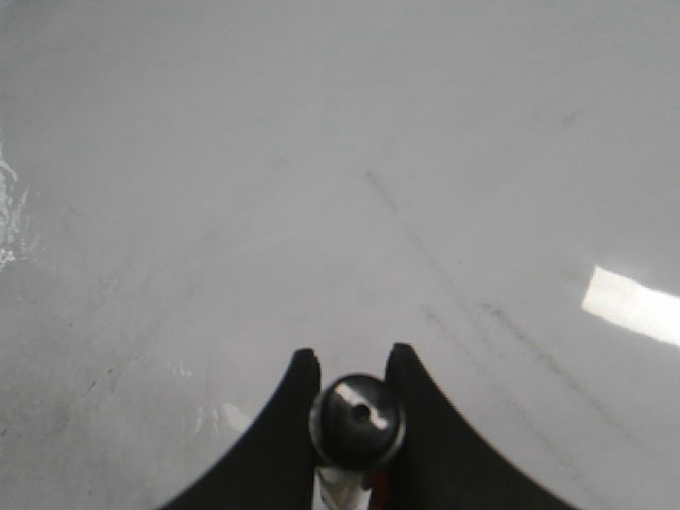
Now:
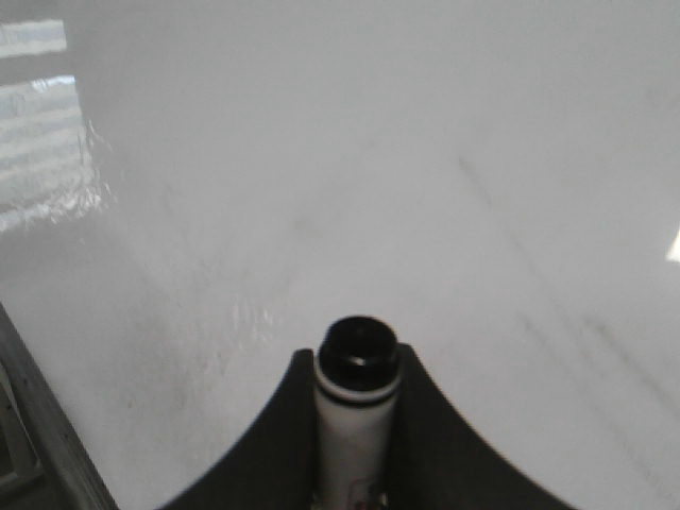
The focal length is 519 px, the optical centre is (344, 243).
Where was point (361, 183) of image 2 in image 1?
[271, 191]
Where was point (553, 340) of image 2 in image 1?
[453, 326]
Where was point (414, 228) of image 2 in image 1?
[322, 231]
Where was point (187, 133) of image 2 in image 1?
[95, 153]
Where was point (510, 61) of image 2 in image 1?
[411, 79]
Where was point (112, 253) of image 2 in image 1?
[0, 275]
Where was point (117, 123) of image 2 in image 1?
[21, 147]
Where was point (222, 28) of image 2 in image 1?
[140, 57]
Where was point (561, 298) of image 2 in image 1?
[460, 285]
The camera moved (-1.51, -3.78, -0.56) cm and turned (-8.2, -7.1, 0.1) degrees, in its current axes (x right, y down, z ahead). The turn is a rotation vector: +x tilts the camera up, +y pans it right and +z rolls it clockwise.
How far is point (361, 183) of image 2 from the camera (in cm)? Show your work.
In image 1: (271, 191)
Lens distortion: small
Corrected for the turn = (271, 191) rotated by (8.2, 7.1, -0.1) degrees = (335, 115)
Disparity in y = 115 - 183 = -68 px
Pixels from centre = 115 - 243 = -128 px
Depth = (focal length · move down - pixels from centre · move ahead) / disparity = (519 · (-3.78) - (-128) · (-0.56)) / (-68) = (-1961.82 - 71.68) / (-68) = -2033.5 / (-68) = 29.9 cm
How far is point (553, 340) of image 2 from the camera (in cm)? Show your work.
In image 1: (453, 326)
Lens distortion: small
Corrected for the turn = (453, 326) rotated by (8.2, 7.1, -0.1) degrees = (521, 252)
Disparity in y = 252 - 340 = -88 px
Pixels from centre = 252 - 243 = 9 px
Depth = (focal length · move down - pixels from centre · move ahead) / disparity = (519 · (-3.78) - 9 · (-0.56)) / (-88) = (-1961.82 - (-5.04)) / (-88) = -1956.78 / (-88) = 22.2 cm
